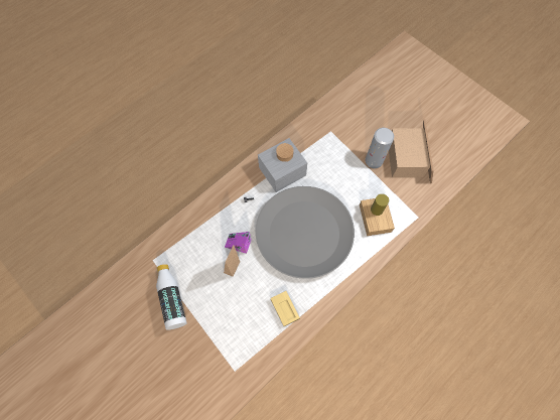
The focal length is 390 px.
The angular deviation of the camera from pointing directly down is 24 degrees.
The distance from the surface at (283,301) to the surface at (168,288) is 29 cm.
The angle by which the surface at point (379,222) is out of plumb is 90 degrees.
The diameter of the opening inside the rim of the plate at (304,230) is 27 cm.
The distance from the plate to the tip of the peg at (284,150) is 2 cm.
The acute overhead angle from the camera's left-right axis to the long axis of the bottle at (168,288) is 72 degrees.
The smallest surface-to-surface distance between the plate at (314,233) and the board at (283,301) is 4 cm.
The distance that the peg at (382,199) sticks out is 6 cm.
